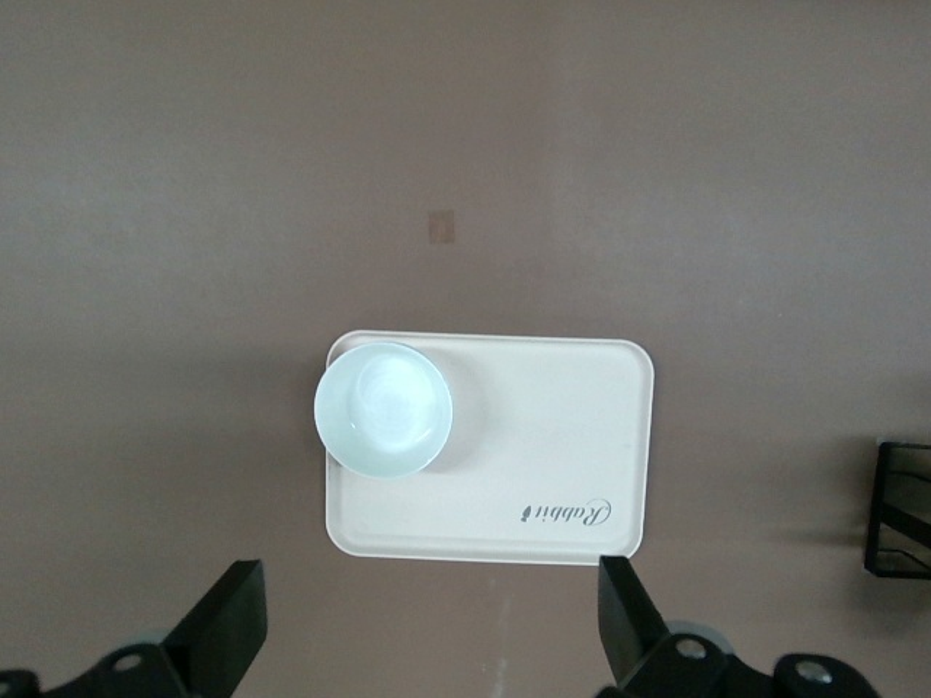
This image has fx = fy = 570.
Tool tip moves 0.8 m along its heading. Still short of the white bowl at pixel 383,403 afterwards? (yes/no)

no

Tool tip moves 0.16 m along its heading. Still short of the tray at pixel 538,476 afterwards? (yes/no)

yes

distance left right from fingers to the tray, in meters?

0.076 to the right

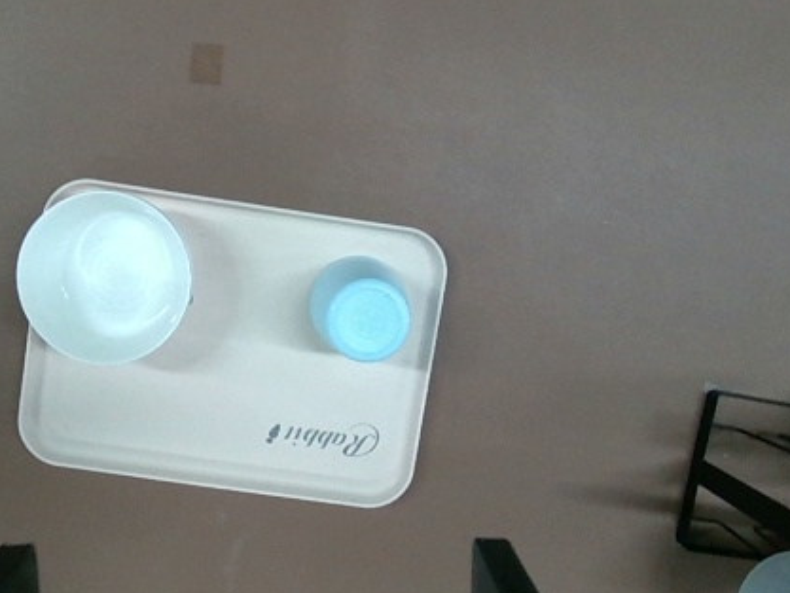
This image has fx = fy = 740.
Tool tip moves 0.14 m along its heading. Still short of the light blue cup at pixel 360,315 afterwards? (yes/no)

yes

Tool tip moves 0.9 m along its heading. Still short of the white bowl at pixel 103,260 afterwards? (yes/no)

no

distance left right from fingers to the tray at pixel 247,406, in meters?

0.035 to the left

